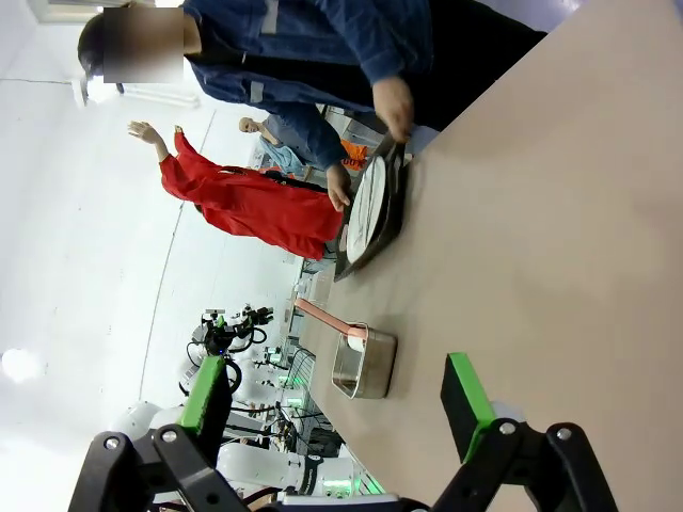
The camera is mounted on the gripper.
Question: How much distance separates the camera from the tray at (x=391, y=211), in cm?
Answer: 76.6 cm.

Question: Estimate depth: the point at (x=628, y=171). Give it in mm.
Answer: 233 mm.

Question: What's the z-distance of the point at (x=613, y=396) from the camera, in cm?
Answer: 20.6 cm.

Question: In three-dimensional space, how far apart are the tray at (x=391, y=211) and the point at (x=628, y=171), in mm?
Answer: 548 mm.

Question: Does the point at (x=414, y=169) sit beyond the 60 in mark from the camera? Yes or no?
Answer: No.

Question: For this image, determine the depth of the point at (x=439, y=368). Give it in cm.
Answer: 45.8 cm.

